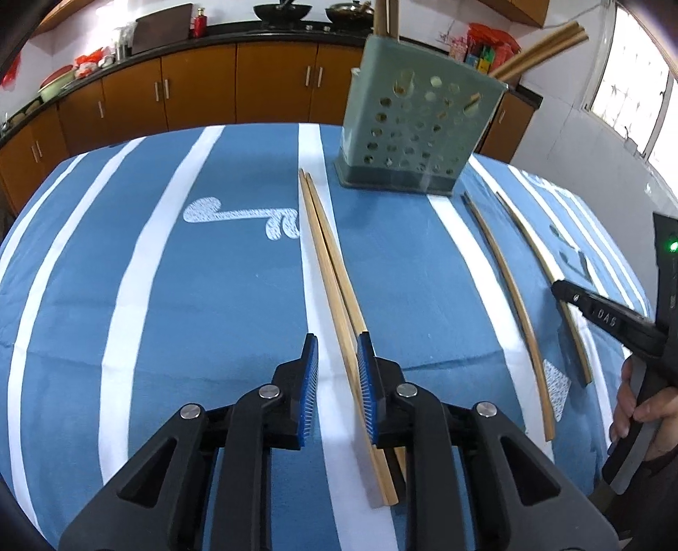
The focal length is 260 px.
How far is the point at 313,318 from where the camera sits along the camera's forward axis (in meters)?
0.151

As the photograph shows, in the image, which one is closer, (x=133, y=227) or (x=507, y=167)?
(x=133, y=227)

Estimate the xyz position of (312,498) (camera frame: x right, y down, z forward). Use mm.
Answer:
(-12, 105, 90)

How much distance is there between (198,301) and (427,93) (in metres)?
0.225

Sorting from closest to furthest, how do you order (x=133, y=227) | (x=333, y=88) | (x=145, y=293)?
(x=145, y=293) < (x=133, y=227) < (x=333, y=88)

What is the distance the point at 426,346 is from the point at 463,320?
3.9 cm

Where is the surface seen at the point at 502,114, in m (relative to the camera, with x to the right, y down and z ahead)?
(1.090, -1.066, 1.232)

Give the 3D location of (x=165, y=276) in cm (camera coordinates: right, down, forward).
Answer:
(-11.6, 0.1, 14.8)

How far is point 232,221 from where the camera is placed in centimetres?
18.8

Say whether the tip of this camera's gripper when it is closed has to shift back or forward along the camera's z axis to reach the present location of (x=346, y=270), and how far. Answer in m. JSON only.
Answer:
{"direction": "forward", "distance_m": 0.045}

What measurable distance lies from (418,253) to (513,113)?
1872mm

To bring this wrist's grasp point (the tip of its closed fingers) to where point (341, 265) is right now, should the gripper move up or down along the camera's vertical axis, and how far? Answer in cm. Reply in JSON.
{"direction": "up", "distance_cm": 4.1}

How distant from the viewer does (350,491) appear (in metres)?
0.094

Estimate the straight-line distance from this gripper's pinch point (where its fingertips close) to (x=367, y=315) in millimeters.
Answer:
34

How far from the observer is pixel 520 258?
8.76 inches

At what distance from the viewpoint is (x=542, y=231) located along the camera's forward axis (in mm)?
275

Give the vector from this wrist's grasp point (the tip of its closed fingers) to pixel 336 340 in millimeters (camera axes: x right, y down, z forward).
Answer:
(-1, 2, 13)

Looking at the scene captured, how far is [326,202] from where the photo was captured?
21.9 centimetres

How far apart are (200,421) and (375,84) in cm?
21.9

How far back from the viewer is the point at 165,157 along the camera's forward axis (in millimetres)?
236

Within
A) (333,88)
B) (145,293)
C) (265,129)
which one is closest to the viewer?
(145,293)

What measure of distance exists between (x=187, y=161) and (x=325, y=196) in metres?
0.165

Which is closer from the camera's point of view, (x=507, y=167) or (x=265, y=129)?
(x=265, y=129)

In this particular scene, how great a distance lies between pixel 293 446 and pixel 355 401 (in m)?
0.066

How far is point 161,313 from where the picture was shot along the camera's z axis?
0.133 m

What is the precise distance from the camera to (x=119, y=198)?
187mm
